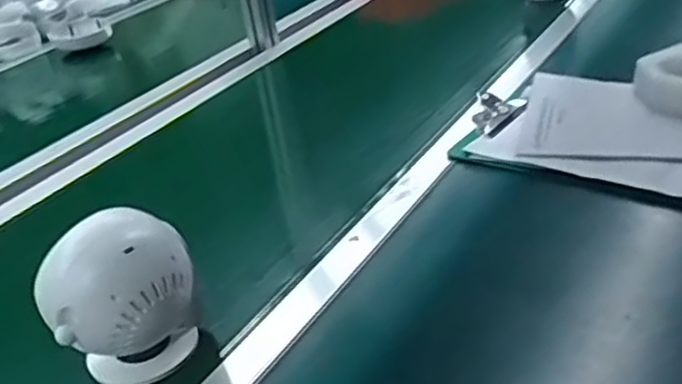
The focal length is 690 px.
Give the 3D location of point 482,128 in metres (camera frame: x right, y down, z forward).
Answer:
(0.180, -0.079, 0.887)

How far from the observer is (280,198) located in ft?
4.641

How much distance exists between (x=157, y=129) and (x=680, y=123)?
2.584 ft

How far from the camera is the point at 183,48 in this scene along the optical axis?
7.238ft

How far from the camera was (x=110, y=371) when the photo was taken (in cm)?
56.4

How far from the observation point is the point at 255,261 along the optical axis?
137.0 centimetres

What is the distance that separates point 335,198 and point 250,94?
13.67 inches

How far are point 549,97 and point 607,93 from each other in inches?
3.12

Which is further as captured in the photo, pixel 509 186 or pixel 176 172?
pixel 176 172

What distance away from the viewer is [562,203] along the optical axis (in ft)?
2.273

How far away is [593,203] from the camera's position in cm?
67.8

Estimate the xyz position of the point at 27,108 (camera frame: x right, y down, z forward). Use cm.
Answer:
(-64.0, -16.7, 145.9)

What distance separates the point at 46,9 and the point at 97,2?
0.180 metres

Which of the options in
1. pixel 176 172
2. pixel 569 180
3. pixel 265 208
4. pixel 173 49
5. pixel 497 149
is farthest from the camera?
pixel 173 49

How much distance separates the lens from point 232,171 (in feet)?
4.302

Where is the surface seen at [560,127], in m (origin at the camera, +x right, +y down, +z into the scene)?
(0.261, -0.075, 0.824)

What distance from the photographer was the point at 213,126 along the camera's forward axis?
1.265m

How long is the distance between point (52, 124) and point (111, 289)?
1.102 metres

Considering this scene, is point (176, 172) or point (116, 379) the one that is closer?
point (116, 379)

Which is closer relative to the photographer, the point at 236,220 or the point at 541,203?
the point at 541,203

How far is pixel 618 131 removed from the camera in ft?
2.722

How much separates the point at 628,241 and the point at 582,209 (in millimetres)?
59

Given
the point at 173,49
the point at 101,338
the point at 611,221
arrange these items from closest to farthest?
the point at 101,338 < the point at 611,221 < the point at 173,49
